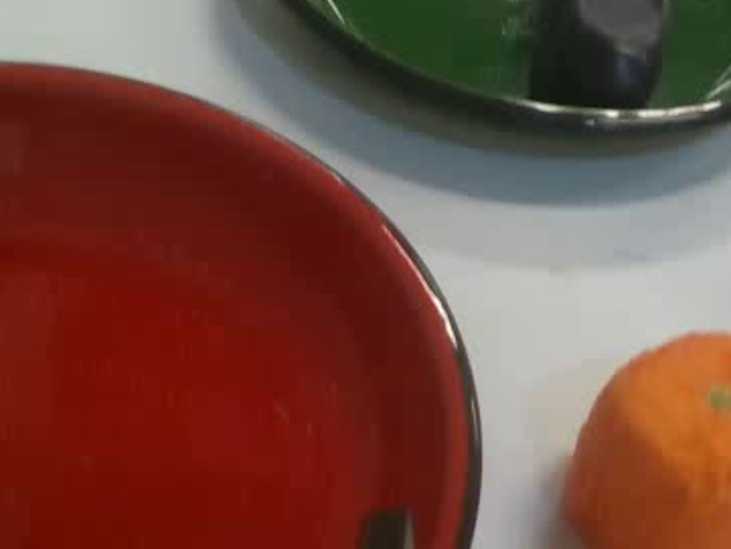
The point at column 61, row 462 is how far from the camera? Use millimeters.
Estimated at 308 millimeters.

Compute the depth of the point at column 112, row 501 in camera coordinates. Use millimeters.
Roughly 301 millimeters.

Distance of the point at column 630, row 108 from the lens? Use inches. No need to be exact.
Somewhere near 16 inches.

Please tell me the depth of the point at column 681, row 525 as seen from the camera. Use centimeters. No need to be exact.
Around 27 centimeters.

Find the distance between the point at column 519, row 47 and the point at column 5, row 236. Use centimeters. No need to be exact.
Roughly 20 centimeters in a straight line.

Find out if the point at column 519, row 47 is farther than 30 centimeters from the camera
yes

